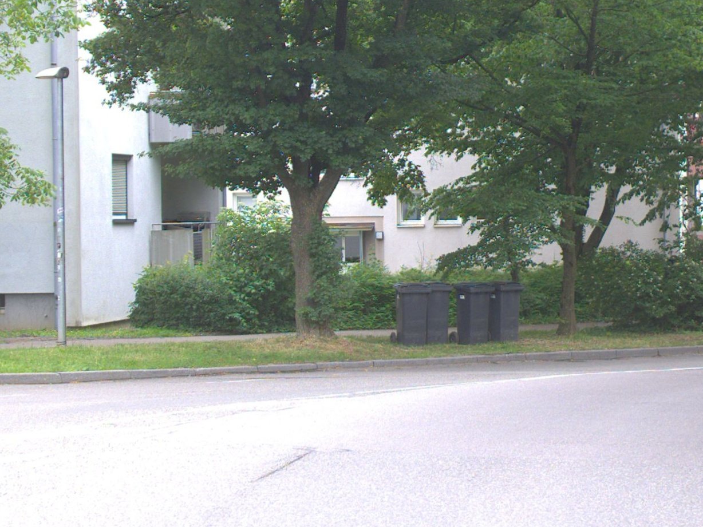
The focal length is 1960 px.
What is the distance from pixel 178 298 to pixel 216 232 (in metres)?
5.78

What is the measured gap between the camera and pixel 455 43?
25.6 m

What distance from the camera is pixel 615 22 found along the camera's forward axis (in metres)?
30.5

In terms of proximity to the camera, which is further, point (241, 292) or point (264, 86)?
point (241, 292)

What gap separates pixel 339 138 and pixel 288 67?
1316mm

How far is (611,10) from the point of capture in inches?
1209

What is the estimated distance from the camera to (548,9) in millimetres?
30277

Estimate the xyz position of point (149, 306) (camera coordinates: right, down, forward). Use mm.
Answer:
(-3926, 826, 38077)

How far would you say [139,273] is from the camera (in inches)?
1570

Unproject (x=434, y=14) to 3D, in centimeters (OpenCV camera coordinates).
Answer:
(117, -348, 2753)

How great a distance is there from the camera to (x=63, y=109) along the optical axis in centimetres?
3779

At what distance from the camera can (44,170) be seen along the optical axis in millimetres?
32256

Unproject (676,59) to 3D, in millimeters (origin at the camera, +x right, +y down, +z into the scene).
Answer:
(4907, -3058, 29490)

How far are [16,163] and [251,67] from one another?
23.1 ft

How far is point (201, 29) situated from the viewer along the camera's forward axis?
27049mm

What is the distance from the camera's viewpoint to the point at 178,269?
41.7 m

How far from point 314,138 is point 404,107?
62.6 inches

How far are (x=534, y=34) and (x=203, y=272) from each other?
10.2 m

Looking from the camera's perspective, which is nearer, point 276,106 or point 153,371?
point 153,371

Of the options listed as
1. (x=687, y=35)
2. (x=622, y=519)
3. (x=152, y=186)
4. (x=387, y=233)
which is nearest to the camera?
(x=622, y=519)

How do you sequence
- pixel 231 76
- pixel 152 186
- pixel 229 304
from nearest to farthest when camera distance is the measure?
1. pixel 231 76
2. pixel 229 304
3. pixel 152 186

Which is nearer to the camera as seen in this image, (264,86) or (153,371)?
(153,371)

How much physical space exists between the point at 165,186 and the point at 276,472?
2990 cm
